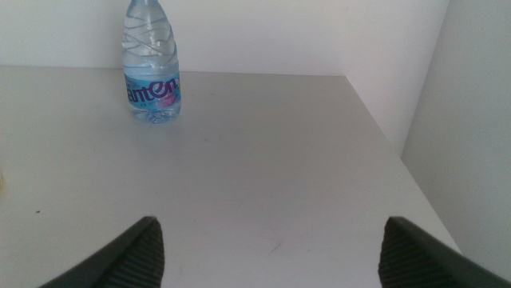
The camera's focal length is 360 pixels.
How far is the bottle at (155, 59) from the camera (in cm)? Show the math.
Actual size ≈ 6.5 cm
Opposite edges: (123, 64), (176, 57)
Size in the image = √((176 - 123)² + (64 - 57)²) = 53 px
Depth = focal length × actual size / size in the image = 360 × 6.5 / 53 = 44.2 cm
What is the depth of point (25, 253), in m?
0.285
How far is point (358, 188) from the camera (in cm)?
37.9
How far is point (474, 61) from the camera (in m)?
0.539
